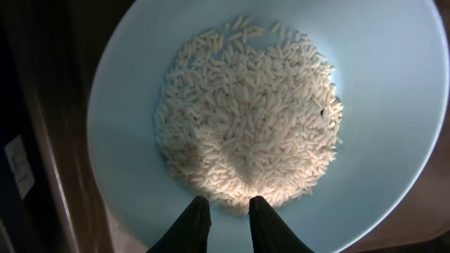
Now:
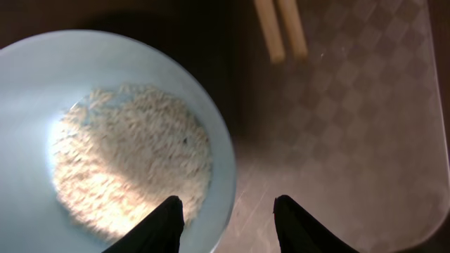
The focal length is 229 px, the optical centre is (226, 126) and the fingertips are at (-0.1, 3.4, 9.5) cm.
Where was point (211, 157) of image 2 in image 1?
[337, 137]
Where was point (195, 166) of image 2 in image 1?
[324, 143]
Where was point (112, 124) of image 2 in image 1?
[253, 70]
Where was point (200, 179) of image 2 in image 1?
[325, 157]
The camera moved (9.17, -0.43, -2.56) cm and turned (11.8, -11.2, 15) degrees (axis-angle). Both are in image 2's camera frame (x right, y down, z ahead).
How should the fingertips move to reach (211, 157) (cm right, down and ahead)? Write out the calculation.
Match in image 1: (337, 137)
Lens distortion: small
Corrected for the turn = (337, 137) rotated by (-11.8, 11.2, -15) degrees = (407, 149)
Disparity in x = 407 − 211 = 196 px
Pixels from centre = 407 − 226 = 181 px
Depth = (focal length × move right − pixels from centre × move ahead) ÷ disparity = (229 × 9.17 − 181 × (-2.56)) ÷ 196 = (2099.93 − (-463.36)) ÷ 196 = 2563.29 ÷ 196 = 13.1 cm
Right of the camera = (x − centre x) × depth ÷ focal length = (211 − 226) × 13.1 ÷ 229 = -0.9 cm
Down from the camera = (y − centre y) × depth ÷ focal length = (157 − 126) × 13.1 ÷ 229 = 1.8 cm
Offset = (right, down, depth) − fingertips = (-0.9, 1.8, 13.1) − (-0.1, 3.4, 9.5) = (-0.8, -1.6, 3.6) cm
Would closing now pinch that exact spot? no
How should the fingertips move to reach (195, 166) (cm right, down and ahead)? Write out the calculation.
Match in image 1: (324, 143)
Lens distortion: small
Corrected for the turn = (324, 143) rotated by (-11.8, 11.2, -15) degrees = (394, 160)
Disparity in x = 394 − 195 = 199 px
Pixels from centre = 394 − 226 = 168 px
Depth = (focal length × move right − pixels from centre × move ahead) ÷ disparity = (229 × 9.17 − 168 × (-2.56)) ÷ 199 = (2099.93 − (-430.08)) ÷ 199 = 2530.01 ÷ 199 = 12.7 cm
Right of the camera = (x − centre x) × depth ÷ focal length = (195 − 226) × 12.7 ÷ 229 = -1.7 cm
Down from the camera = (y − centre y) × depth ÷ focal length = (166 − 126) × 12.7 ÷ 229 = 2.2 cm
Offset = (right, down, depth) − fingertips = (-1.7, 2.2, 12.7) − (-0.1, 3.4, 9.5) = (-1.6, -1.2, 3.2) cm
Would closing now pinch that exact spot? no
